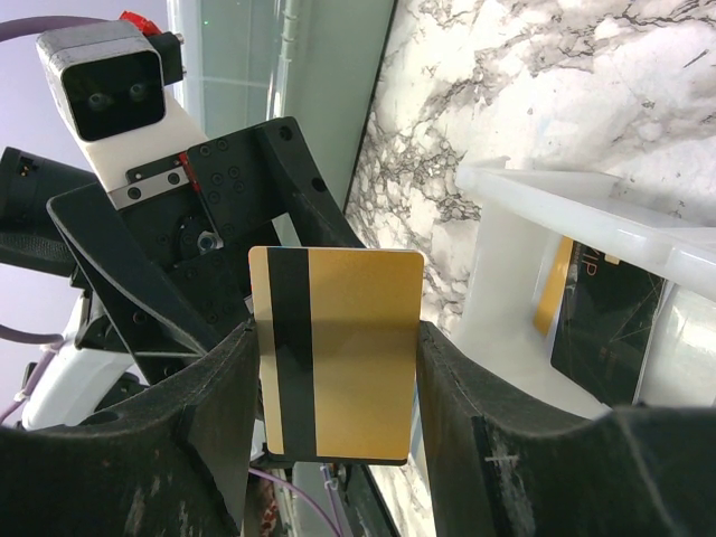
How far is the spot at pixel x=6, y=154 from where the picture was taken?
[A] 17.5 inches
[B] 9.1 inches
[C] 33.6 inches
[B] 9.1 inches
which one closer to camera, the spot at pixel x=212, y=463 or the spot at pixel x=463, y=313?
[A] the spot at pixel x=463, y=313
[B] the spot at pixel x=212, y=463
[B] the spot at pixel x=212, y=463
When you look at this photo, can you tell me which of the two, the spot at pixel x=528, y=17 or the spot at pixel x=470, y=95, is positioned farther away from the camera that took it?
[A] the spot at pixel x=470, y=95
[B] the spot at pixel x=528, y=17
[A] the spot at pixel x=470, y=95
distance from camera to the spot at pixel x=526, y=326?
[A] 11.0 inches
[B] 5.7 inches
[A] 11.0 inches
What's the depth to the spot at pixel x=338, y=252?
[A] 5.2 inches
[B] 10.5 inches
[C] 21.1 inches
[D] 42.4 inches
[A] 5.2 inches
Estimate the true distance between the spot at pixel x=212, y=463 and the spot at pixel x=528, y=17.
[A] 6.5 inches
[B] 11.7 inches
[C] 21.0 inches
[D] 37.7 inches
[B] 11.7 inches
